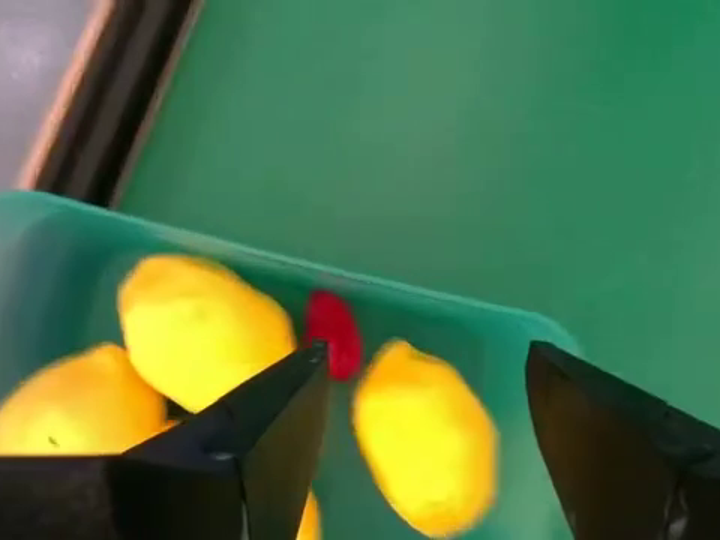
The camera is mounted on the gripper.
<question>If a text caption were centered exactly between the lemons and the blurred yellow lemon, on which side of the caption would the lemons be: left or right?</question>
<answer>left</answer>
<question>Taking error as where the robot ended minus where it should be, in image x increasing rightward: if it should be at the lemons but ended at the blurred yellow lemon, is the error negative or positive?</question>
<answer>positive</answer>
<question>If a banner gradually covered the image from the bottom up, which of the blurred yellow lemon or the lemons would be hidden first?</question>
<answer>the blurred yellow lemon</answer>
